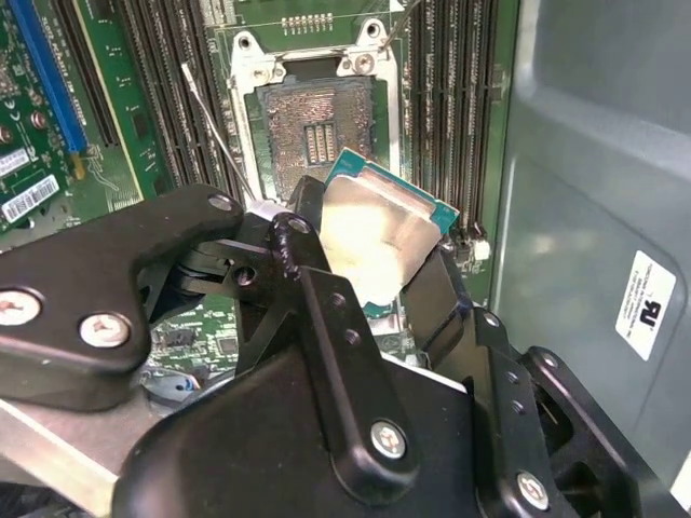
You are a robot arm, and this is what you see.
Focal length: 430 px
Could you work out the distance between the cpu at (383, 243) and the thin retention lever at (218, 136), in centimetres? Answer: 10.8 centimetres
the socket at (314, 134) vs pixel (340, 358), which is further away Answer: The socket at (314, 134)
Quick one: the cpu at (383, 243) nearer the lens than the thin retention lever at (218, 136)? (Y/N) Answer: Y
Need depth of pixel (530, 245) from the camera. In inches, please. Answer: 8.0 inches
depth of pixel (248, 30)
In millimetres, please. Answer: 184 millimetres
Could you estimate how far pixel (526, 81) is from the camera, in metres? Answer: 0.192 metres
